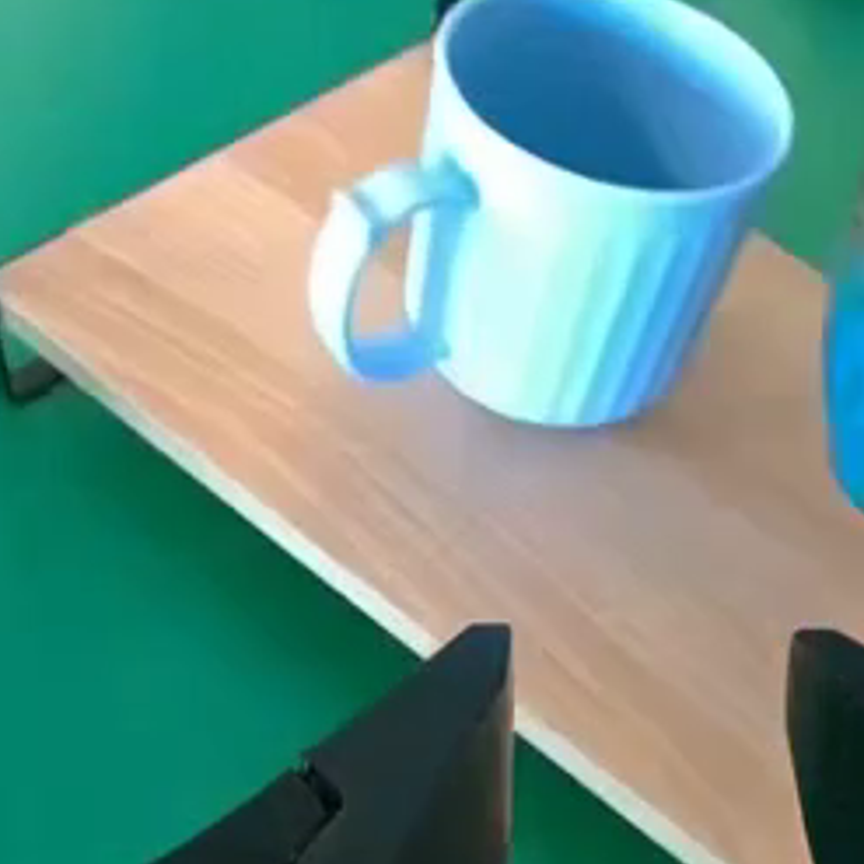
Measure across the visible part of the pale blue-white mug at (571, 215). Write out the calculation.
Actual size ≈ 8.2 cm
Edges: (421, 142), (719, 288)
Size in pixels = √((719 - 421)² + (288 - 142)²) = 332 px
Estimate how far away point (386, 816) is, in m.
0.068
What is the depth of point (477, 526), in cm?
29.5
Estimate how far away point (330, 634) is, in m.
0.344
